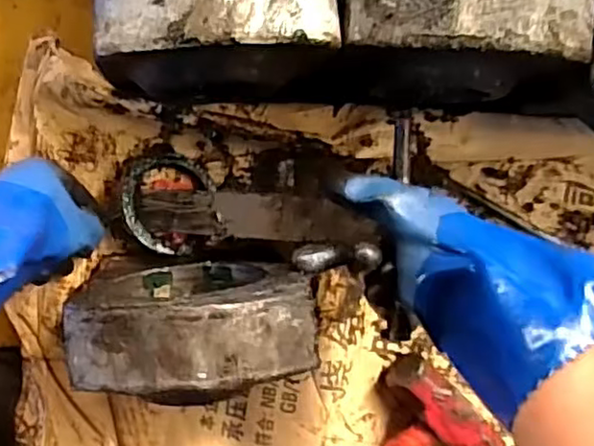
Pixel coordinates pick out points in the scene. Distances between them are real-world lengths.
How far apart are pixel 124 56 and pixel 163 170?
0.178 metres

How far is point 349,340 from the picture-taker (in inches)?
23.74

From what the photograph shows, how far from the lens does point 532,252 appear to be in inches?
16.36

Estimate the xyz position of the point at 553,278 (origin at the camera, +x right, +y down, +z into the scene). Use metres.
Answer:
(0.138, 0.030, 0.401)

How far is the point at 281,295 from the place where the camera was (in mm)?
425

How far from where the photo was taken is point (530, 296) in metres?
0.395

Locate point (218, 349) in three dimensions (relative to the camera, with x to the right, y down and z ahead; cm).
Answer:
(-5.2, 7.9, 40.8)

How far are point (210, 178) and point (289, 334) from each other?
0.641ft

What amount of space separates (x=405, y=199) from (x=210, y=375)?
17.1cm

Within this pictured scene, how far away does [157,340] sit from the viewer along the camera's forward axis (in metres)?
0.400

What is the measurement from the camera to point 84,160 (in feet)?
1.773

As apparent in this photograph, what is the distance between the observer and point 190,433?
573 mm

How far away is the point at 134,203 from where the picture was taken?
1.735 ft

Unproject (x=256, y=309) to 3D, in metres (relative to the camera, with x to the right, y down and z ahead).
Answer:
(-0.028, 0.054, 0.415)

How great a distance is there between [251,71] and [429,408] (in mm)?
340

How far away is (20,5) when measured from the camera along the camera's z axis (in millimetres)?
540
